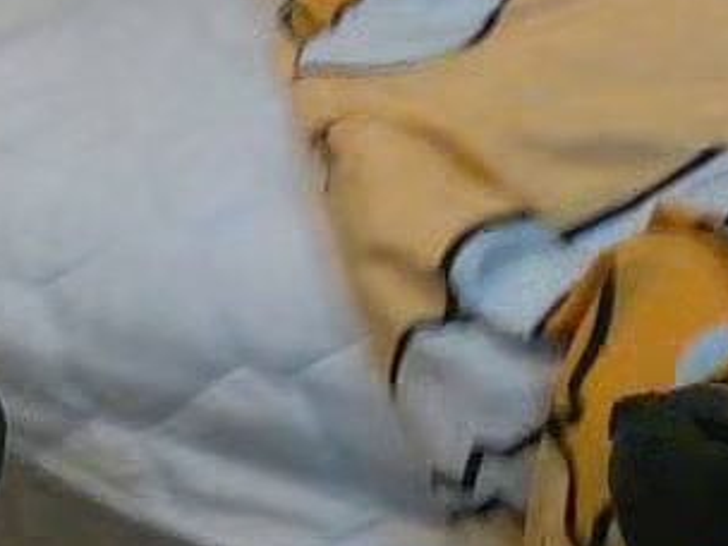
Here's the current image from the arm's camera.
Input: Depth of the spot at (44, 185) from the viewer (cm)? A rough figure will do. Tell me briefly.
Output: The distance from the camera to the spot at (44, 185) is 60 centimetres.
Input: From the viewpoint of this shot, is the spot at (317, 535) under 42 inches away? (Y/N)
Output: Y
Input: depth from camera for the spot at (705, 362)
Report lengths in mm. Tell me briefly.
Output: From where the picture was taken, the spot at (705, 362) is about 325 millimetres away.
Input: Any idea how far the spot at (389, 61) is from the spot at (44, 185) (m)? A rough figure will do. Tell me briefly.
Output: The distance from the spot at (389, 61) to the spot at (44, 185) is 0.23 metres.
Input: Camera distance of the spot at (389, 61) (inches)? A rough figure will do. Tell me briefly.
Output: The estimated depth of the spot at (389, 61) from the camera is 22 inches.
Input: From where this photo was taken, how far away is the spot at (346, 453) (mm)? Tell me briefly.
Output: From where the picture was taken, the spot at (346, 453) is about 448 millimetres away.
